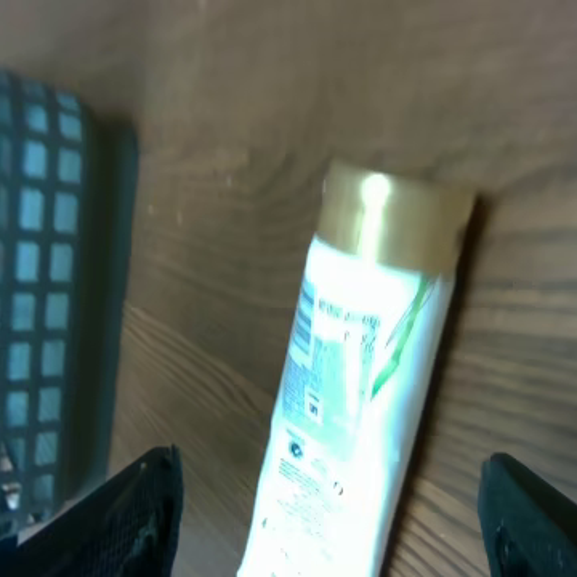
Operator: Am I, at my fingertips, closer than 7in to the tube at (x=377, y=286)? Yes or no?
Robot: yes
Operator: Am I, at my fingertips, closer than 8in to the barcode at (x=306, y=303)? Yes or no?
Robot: yes
